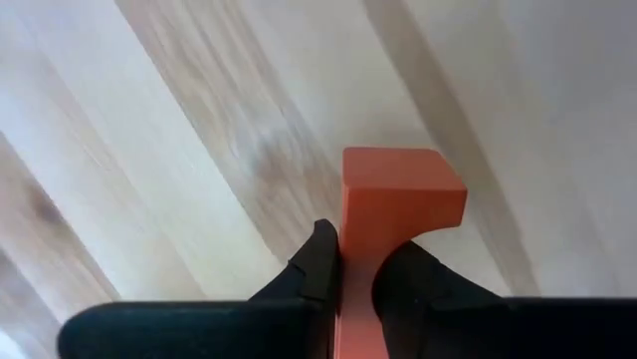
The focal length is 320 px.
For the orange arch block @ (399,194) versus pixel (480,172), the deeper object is pixel (480,172).
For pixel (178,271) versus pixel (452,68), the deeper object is pixel (178,271).
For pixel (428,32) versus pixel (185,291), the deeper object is pixel (185,291).
